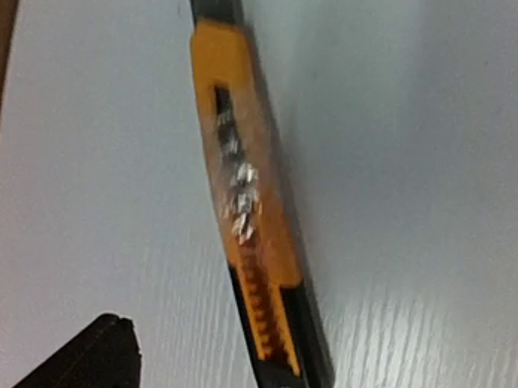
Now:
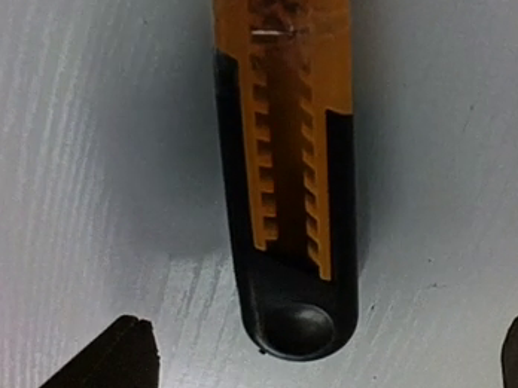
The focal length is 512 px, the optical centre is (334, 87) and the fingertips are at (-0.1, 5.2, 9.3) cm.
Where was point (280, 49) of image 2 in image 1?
[254, 259]
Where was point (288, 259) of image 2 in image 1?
[276, 363]
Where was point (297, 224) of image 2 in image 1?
[280, 348]
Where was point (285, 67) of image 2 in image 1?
[258, 269]
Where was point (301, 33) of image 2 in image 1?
[261, 250]
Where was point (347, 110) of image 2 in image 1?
[292, 286]
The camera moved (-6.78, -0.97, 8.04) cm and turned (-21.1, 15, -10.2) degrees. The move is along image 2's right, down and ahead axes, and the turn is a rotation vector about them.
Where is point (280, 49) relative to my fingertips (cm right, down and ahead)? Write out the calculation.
Match in image 1: (254, 259)
Lens distortion: small
Without the rotation = (254, 259) rotated by (21.1, -15, 10.2) degrees = (100, 41)
Parallax in x = 100 - 280 = -180 px
Pixels from centre = 100 - 334 = -234 px
Depth = (focal length × move right - pixels from centre × move ahead) / parallax = (512 × (-6.78) - (-234) × 8.04) / (-180) = (-3471.36 - (-1881.36)) / (-180) = -1590 / (-180) = 8.8 cm
Right of the camera = (x - centre x) × depth / focal length = (280 - 334) × 8.8 / 512 = -0.9 cm
Down from the camera = (y - centre y) × depth / focal length = (49 - 87) × 8.8 / 512 = -0.7 cm
From the fingertips = (right, down, depth) - fingertips = (-0.9, -0.7, 8.8) - (-0.1, 5.2, 9.3) = (-0.8, -5.9, -0.5) cm
Between the fingers? no
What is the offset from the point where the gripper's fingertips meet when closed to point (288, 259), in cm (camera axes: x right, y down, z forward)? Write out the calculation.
Match in image 1: (276, 363)
Lens distortion: large, but it has little effect on this depth
Without the rotation = (276, 363) rotated by (21.1, -15, 10.2) degrees = (116, 138)
Parallax in x = 116 - 288 = -172 px
Pixels from centre = 116 - 334 = -218 px
Depth = (focal length × move right - pixels from centre × move ahead) / parallax = (512 × (-6.78) - (-218) × 8.04) / (-172) = (-3471.36 - (-1752.72)) / (-172) = -1718.64 / (-172) = 10.0 cm
Right of the camera = (x - centre x) × depth / focal length = (288 - 334) × 10.0 / 512 = -0.9 cm
Down from the camera = (y - centre y) × depth / focal length = (259 - 87) × 10.0 / 512 = 3.4 cm
From the fingertips = (right, down, depth) - fingertips = (-0.9, 3.4, 10.0) - (-0.1, 5.2, 9.3) = (-0.8, -1.8, 0.7) cm
Between the fingers? maybe
